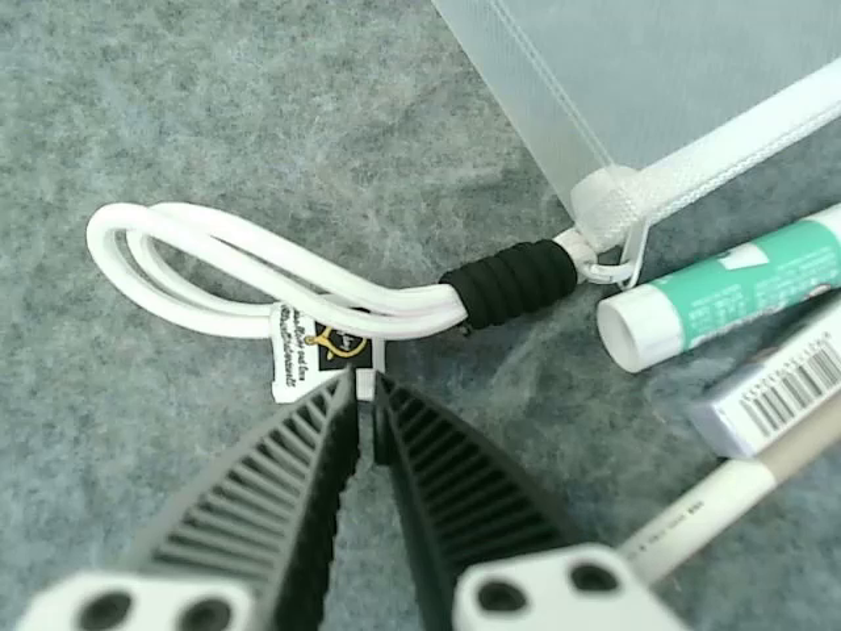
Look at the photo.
Operator: Tell me the width of the black wrap in the real world. Give it in mm. Digits only.
Robot: 18
Operator: depth from camera for the black wrap
Give it in mm. Digits only.
Robot: 155
Operator: How long is the black wrap? Give it in mm. Digits only.
Robot: 32
